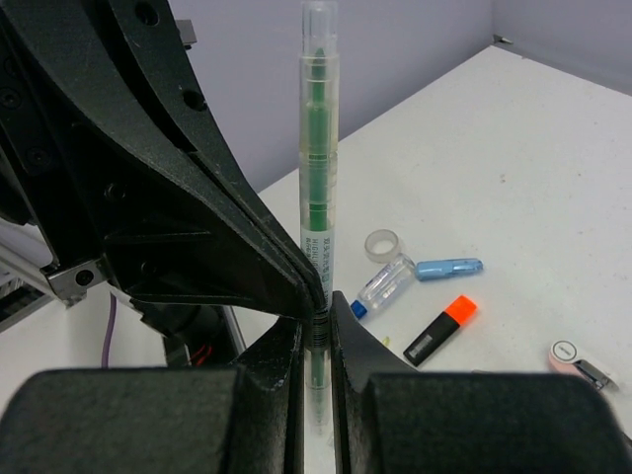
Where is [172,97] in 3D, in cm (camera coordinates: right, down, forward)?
(-4.9, -4.7, 12.4)

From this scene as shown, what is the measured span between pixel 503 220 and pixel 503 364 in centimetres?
20.6

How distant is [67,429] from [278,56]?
2.392ft

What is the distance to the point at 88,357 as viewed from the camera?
0.661m

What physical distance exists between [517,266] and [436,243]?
11.0 cm

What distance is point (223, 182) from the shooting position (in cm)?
11.6

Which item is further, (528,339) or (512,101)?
(512,101)

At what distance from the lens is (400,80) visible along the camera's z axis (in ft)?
2.646

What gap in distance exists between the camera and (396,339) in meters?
0.492

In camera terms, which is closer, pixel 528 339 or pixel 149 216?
pixel 149 216

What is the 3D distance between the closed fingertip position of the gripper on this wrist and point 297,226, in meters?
0.532

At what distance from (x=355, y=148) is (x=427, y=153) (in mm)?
145

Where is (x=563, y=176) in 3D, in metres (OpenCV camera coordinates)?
(0.341, -0.095, 0.547)

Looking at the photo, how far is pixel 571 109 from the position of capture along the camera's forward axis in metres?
0.615

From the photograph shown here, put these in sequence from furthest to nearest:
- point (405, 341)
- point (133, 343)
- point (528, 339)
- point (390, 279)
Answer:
1. point (133, 343)
2. point (390, 279)
3. point (405, 341)
4. point (528, 339)

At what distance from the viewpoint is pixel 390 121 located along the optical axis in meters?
0.760

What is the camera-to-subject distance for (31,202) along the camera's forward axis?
12.4 cm

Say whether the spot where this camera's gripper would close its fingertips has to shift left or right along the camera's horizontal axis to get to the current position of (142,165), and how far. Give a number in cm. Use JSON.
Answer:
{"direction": "left", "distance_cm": 4.9}

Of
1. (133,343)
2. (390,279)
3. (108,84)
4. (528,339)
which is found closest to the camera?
(108,84)

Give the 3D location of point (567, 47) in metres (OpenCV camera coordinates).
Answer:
(0.435, -0.349, 0.685)

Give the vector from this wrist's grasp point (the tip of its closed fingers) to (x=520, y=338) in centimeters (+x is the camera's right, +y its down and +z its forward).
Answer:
(22.6, 9.1, 29.0)

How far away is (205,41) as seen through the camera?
61.4cm

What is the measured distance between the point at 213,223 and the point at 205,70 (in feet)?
2.029

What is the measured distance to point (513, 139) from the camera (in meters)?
0.620

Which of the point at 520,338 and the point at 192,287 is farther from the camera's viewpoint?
the point at 520,338

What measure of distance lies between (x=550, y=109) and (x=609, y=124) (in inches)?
3.62

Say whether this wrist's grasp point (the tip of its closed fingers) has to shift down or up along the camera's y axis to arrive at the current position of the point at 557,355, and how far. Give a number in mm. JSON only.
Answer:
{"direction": "down", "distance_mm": 97}
